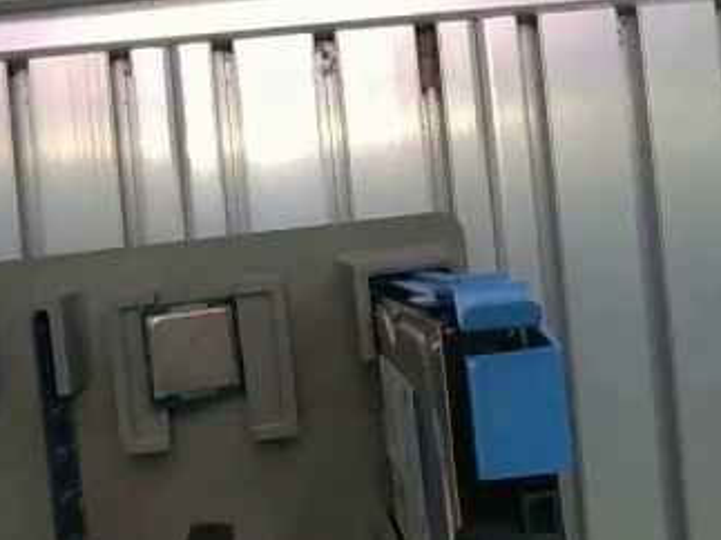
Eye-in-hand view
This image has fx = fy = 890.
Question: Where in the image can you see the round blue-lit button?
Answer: There isn't a round blue-lit button in this view.

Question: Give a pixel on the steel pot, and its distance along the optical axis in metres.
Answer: I don't see a steel pot.

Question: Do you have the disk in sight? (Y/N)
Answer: Y

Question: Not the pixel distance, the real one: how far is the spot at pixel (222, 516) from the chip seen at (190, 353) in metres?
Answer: approx. 0.065 m

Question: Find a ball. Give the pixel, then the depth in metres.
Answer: I can't see the ball here.

